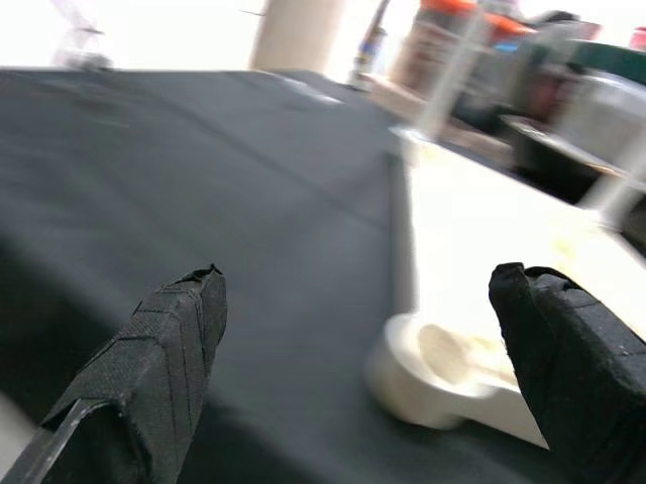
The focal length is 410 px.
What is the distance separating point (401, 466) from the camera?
0.207 meters

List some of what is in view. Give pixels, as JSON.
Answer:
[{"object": "round empty leg socket", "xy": [429, 378]}]

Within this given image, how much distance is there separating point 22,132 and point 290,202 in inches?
8.80

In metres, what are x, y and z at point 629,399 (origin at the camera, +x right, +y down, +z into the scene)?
(0.046, 0.024, 0.062)

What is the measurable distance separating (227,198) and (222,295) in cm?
26.9

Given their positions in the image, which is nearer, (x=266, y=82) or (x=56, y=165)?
(x=56, y=165)

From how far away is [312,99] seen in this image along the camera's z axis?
75.7 centimetres

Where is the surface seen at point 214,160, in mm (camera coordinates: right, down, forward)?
(-106, -78, 413)

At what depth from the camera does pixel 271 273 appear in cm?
29.8

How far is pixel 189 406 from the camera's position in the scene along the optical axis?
80 millimetres

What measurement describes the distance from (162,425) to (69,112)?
1.323ft

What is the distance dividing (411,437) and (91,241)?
0.728 ft

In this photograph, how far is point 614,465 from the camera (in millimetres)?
65

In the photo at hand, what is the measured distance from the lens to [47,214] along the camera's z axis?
26.5 cm

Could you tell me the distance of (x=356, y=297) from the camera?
1.023 feet

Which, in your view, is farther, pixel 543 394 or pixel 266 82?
pixel 266 82

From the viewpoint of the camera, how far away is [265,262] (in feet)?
1.004

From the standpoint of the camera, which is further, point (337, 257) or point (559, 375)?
point (337, 257)
